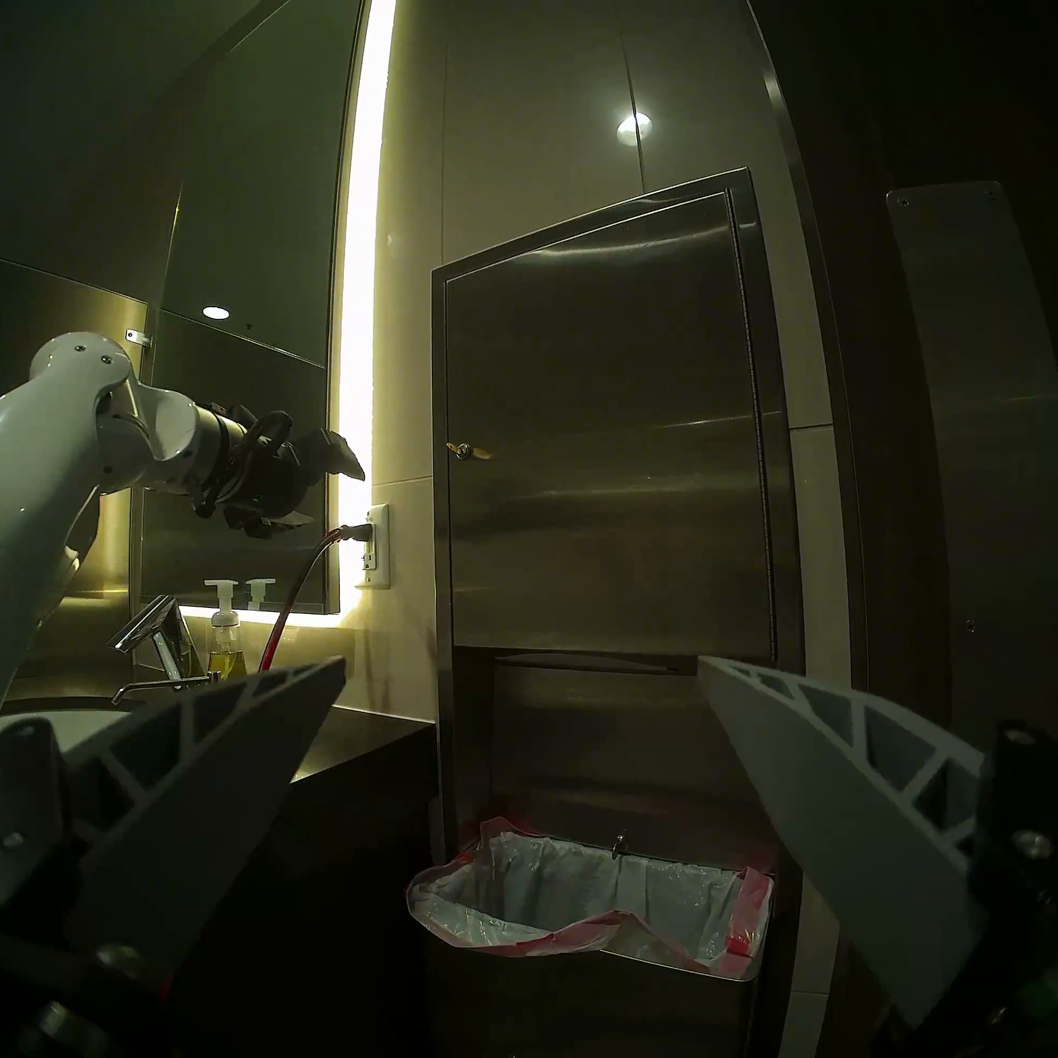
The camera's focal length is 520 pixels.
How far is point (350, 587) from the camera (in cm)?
75.1
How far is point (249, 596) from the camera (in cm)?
80.3
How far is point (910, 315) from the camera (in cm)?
24.4
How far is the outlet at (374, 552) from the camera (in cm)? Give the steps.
Real span ≈ 11.7 cm
Endpoints: (374, 506), (374, 588)
Apparent span = 588 − 506 = 82 px
Distance from the camera = focal length × real span / apparent span = 520 × 11.7 / 82 = 74.2 cm
